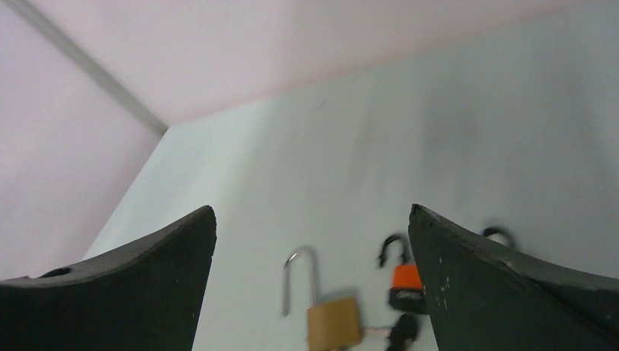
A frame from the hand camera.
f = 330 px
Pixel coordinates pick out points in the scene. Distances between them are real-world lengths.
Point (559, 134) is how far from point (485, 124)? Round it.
Straight line: 8 cm.
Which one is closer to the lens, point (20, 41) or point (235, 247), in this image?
Point (235, 247) is closer to the camera.
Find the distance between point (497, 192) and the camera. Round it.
Approximately 34 cm.
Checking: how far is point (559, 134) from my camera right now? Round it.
Its depth is about 35 cm.
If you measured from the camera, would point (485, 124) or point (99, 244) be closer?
point (485, 124)
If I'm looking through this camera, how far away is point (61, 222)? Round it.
Approximately 73 cm.
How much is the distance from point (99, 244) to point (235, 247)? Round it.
About 41 cm.
